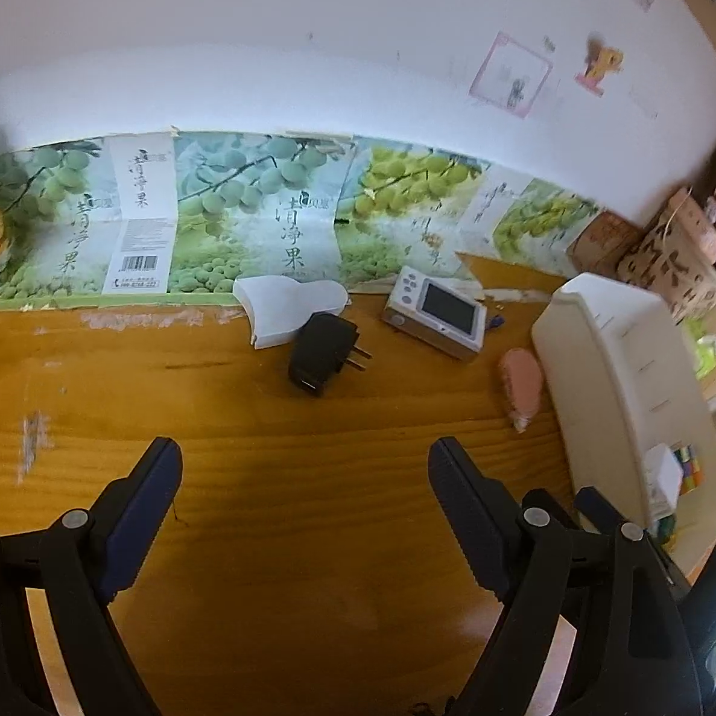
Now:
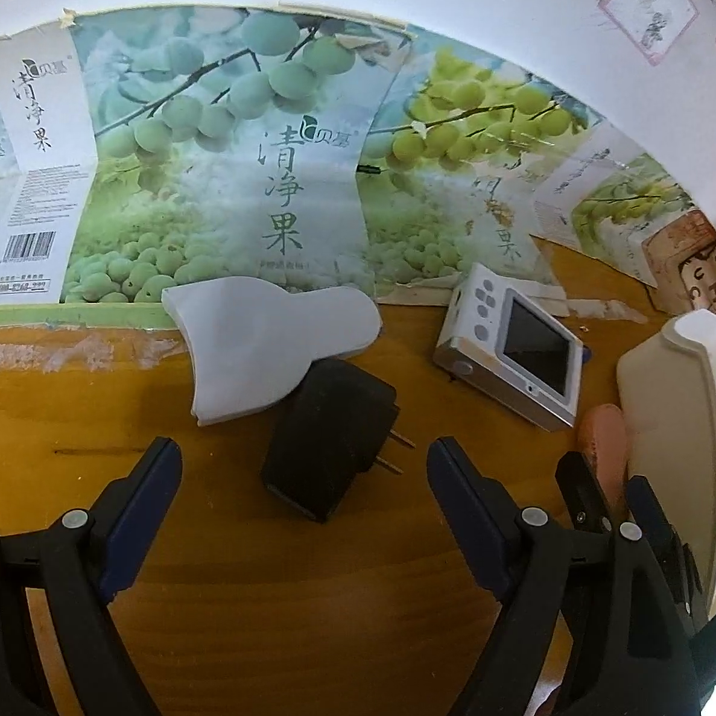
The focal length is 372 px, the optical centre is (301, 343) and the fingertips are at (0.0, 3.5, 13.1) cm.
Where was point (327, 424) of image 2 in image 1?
[321, 338]
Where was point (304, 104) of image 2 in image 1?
[301, 185]
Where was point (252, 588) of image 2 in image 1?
[284, 438]
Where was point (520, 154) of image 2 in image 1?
[439, 199]
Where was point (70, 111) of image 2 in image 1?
[164, 184]
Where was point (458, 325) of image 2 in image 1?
[392, 296]
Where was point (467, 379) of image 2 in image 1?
[404, 328]
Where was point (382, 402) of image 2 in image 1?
[349, 329]
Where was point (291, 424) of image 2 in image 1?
[303, 339]
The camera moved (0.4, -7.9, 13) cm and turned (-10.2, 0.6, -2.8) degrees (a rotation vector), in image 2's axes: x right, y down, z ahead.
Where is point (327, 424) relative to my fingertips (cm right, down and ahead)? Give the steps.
Same point in image 1: (321, 338)
Lens distortion: small
Corrected for the turn = (321, 338) rotated by (10.2, -0.6, 2.8) degrees = (319, 272)
Parallax in y = 272 − 424 = -152 px
Pixels from centre = 272 − 343 = -71 px
Depth = (focal length × move down − pixels from centre × move ahead) ÷ parallax = (372 × (-7.9) − (-71) × 13) ÷ (-152) = (-2938.8 − (-923)) ÷ (-152) = -2015.8 ÷ (-152) = 13.3 cm
Right of the camera = (x − centre x) × depth ÷ focal length = (327 − 301) × 13.3 ÷ 372 = 0.9 cm
Down from the camera = (y − centre y) × depth ÷ focal length = (424 − 343) × 13.3 ÷ 372 = 2.9 cm
Offset = (right, down, depth) − fingertips = (0.9, 2.9, 13.3) − (0.0, 3.5, 13.1) = (0.9, -0.6, 0.2) cm
Between the fingers? yes
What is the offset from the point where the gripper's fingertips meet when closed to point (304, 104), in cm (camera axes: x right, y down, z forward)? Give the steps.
Same point in image 1: (301, 185)
Lens distortion: too large to triangulate
Depth ≈ 16.7 cm
Right of the camera ≈ 0.2 cm
Down from the camera ≈ -12.6 cm
Offset = (right, down, depth) − fingertips = (0.2, -12.6, 16.7) − (0.0, 3.5, 13.1) = (0.2, -16.1, 3.6) cm
Between the fingers? no
